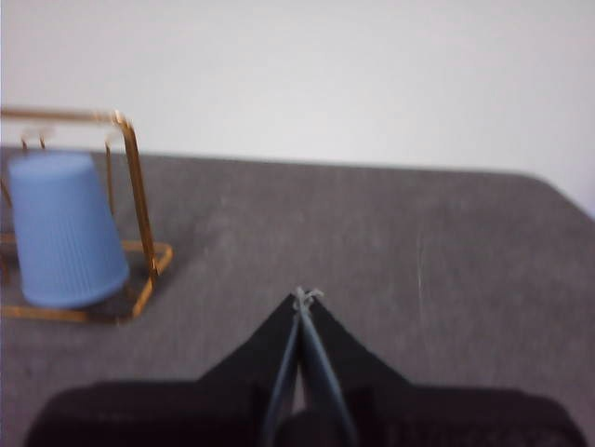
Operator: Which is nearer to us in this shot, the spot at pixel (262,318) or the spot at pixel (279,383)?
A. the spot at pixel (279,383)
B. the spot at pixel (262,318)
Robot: A
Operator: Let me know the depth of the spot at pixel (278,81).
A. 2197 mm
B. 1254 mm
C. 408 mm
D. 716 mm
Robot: D
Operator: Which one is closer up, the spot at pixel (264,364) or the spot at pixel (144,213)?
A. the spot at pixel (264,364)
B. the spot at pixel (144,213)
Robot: A
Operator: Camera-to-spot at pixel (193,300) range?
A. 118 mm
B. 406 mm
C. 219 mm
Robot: B
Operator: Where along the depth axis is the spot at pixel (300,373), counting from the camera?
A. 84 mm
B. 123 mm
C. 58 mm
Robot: B
